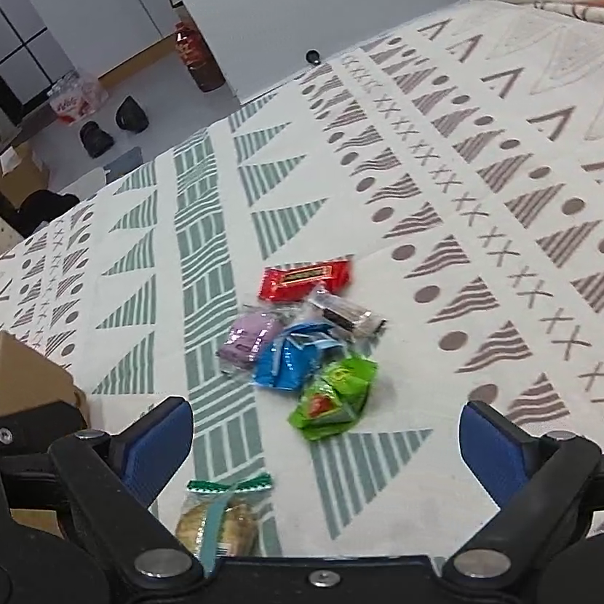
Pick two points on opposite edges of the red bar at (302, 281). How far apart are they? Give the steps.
Real span ≈ 6.9 cm
Opposite edges: (260, 288), (351, 275)
Span in pixels = √((351 − 260)² + (288 − 275)²) = 92 px
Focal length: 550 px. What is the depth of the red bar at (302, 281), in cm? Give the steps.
Depth = focal length × real span ÷ span in pixels = 550 × 6.9 ÷ 92 = 41.2 cm
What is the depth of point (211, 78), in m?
1.86
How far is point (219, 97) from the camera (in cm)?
183.6
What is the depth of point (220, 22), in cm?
140.3
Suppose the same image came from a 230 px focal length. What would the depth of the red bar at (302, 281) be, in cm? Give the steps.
Depth = focal length × real span ÷ span in pixels = 230 × 6.9 ÷ 92 = 17.2 cm
